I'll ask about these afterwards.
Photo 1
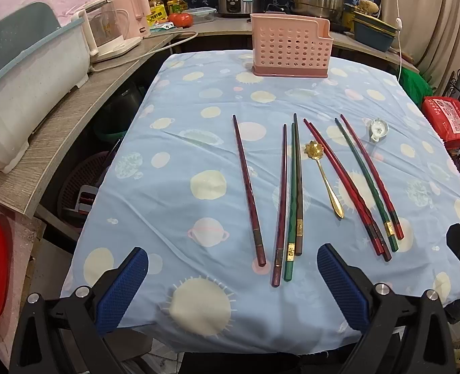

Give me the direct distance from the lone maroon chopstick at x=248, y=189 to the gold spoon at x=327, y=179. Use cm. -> Between the lone maroon chopstick at x=248, y=189 and the gold spoon at x=327, y=179, the distance is 10.5 centimeters.
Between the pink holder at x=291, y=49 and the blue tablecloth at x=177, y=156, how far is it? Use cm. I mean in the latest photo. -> Taking depth into account, the blue tablecloth at x=177, y=156 and the pink holder at x=291, y=49 are 33.5 centimeters apart.
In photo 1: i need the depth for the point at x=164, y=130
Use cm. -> Looking through the camera, the point at x=164, y=130 is about 32.9 centimeters away.
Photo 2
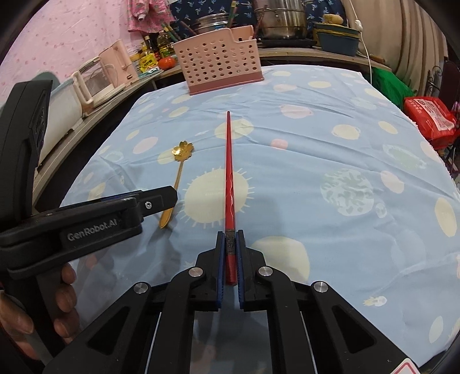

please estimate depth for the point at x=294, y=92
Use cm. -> The photo places the point at x=294, y=92 at a depth of 26.9 centimeters.
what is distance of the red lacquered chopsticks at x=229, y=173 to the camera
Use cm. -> The red lacquered chopsticks at x=229, y=173 have a depth from the camera of 16.9 centimeters.
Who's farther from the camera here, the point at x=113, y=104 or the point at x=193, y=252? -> Looking at the point at x=113, y=104 and the point at x=193, y=252, the one further back is the point at x=113, y=104.
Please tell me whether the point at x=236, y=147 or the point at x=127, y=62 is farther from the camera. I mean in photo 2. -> Looking at the point at x=236, y=147 and the point at x=127, y=62, the one further back is the point at x=127, y=62.
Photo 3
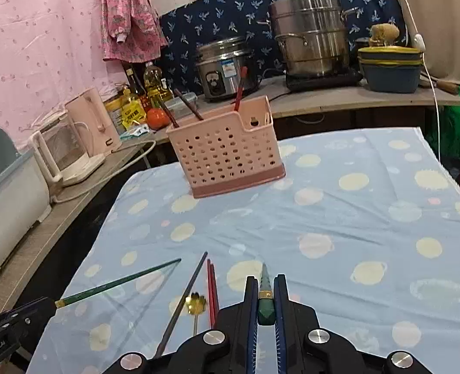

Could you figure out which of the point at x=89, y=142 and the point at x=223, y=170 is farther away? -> Of the point at x=89, y=142 and the point at x=223, y=170, the more remote from the camera is the point at x=89, y=142.
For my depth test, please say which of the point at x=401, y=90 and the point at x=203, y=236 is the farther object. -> Between the point at x=203, y=236 and the point at x=401, y=90, the one that lies farther from the camera is the point at x=401, y=90.
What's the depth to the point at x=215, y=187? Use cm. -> Measured from the camera, the point at x=215, y=187 is 51.1 centimeters away.
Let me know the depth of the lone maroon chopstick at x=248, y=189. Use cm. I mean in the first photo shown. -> The depth of the lone maroon chopstick at x=248, y=189 is 24.8 centimeters.
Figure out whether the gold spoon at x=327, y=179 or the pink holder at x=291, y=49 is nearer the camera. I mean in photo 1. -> From the camera's viewpoint, the closer of the pink holder at x=291, y=49 and the gold spoon at x=327, y=179 is the gold spoon.
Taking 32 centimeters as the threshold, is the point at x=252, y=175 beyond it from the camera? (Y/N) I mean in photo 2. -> N
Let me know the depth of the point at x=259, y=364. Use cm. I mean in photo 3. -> The camera is separated from the point at x=259, y=364 by 21.3 centimeters.
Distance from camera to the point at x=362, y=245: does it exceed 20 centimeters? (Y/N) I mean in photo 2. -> N
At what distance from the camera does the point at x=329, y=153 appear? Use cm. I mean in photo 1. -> From the lens, the point at x=329, y=153 is about 27.1 centimeters away.
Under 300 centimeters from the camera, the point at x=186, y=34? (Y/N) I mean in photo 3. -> Y
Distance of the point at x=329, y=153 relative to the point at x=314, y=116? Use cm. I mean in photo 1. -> In the real scene, the point at x=314, y=116 and the point at x=329, y=153 are separated by 9.3 centimeters, point to point.
